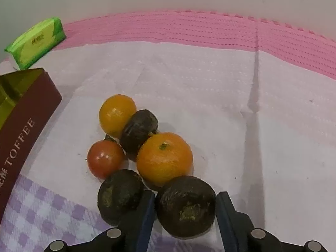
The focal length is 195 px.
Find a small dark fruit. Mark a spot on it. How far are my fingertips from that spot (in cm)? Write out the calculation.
Where the fingertips would meet: pixel (185, 199), depth ≈ 12.9 cm
Small dark fruit: pixel (138, 130), depth ≈ 14.4 cm
Forward = object depth − fingertip depth = 14.4 − 12.9 = 1.5 cm
Right of the fingertips ≈ -3.6 cm
Down from the fingertips ≈ -4.8 cm
Distance = √(forward² + right² + down²) = √(1.5² + (-3.6)² + (-4.8)²) = 6.2 cm
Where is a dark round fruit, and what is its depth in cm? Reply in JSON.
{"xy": [187, 205], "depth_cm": 10.9}
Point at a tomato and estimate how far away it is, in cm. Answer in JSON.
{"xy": [105, 159], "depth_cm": 13.7}
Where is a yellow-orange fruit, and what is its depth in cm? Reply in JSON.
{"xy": [116, 114], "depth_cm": 15.6}
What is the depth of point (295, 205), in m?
0.13
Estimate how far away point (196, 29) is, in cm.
28.8
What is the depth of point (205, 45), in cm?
25.7
